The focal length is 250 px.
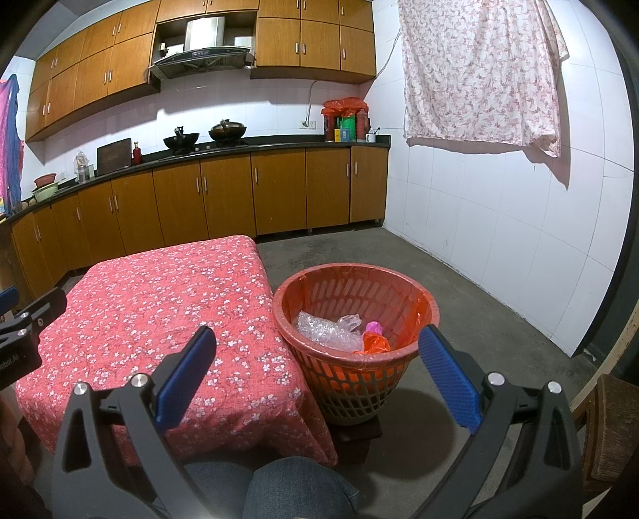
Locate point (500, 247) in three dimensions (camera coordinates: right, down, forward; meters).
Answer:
(1.007, -0.078, 1.088)

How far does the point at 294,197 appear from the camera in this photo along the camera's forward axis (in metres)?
1.835

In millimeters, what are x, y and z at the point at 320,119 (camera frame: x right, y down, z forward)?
(14, -1392, 2115)

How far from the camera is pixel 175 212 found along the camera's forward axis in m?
1.553

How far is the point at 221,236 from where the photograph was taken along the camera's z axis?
5.797ft

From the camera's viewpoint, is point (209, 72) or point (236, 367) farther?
point (209, 72)

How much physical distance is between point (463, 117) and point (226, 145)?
1.713m

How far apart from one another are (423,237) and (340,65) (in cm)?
163.5

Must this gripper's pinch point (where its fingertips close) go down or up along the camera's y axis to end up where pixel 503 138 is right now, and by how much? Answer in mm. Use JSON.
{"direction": "up", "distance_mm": 666}

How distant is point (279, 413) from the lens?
232 millimetres

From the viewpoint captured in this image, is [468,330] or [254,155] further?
[254,155]

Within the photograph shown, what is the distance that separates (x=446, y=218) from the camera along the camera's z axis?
1464 millimetres

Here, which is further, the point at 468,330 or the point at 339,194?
the point at 339,194

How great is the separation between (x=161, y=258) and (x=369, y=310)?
545mm

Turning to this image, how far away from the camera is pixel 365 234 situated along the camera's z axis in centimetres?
205.4

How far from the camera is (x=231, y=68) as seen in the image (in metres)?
1.592

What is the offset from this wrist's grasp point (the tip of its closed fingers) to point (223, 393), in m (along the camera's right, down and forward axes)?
(-0.109, 0.113, 0.104)

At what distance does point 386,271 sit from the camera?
19.38 inches

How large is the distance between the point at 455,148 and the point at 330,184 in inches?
39.37

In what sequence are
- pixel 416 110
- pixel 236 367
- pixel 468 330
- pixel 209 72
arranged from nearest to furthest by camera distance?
1. pixel 236 367
2. pixel 468 330
3. pixel 416 110
4. pixel 209 72

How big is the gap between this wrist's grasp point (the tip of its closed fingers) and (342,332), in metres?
0.294

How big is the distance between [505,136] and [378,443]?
4.683ft

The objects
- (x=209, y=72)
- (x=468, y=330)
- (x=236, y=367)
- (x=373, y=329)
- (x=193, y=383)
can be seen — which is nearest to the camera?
(x=193, y=383)

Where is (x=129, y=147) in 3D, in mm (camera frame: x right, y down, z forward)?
(-1718, -1037, 1542)

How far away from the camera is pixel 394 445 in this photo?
20.82 inches

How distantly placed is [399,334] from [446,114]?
1414mm

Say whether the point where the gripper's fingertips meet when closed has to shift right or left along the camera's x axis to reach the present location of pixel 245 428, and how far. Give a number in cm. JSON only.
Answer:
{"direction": "left", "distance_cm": 8.4}
